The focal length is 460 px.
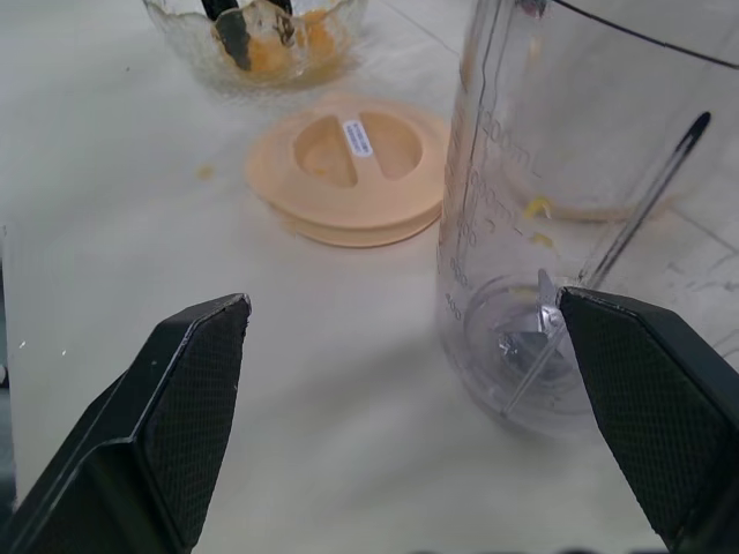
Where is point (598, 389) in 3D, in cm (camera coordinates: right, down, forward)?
(4.4, 2.1, 8.5)

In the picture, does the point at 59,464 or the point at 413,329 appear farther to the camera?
the point at 413,329

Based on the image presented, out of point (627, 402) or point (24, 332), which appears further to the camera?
point (24, 332)

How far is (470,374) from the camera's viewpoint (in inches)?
8.16

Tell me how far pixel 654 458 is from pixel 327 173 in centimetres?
24.9

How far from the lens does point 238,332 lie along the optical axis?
3.71 inches

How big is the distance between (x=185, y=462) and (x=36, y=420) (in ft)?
0.614

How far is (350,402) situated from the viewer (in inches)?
7.98

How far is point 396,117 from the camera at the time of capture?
310 millimetres

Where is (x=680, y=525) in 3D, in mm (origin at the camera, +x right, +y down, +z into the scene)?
(45, 35, 64)

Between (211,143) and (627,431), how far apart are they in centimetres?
32.2

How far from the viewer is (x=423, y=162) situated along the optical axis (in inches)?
11.29

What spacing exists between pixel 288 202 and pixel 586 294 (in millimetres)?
205

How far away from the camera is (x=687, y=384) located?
0.063 meters

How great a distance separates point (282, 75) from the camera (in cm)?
38.0

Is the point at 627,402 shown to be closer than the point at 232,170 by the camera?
Yes

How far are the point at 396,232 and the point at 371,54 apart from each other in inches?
9.02

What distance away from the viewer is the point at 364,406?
0.659 ft

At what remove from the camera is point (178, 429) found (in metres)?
0.065

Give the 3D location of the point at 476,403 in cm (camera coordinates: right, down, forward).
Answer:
(4.9, 5.6, 20.2)

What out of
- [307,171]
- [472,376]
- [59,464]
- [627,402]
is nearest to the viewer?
[59,464]

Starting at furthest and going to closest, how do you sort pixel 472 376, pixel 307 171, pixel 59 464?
1. pixel 307 171
2. pixel 472 376
3. pixel 59 464

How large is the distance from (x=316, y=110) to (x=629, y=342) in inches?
11.07
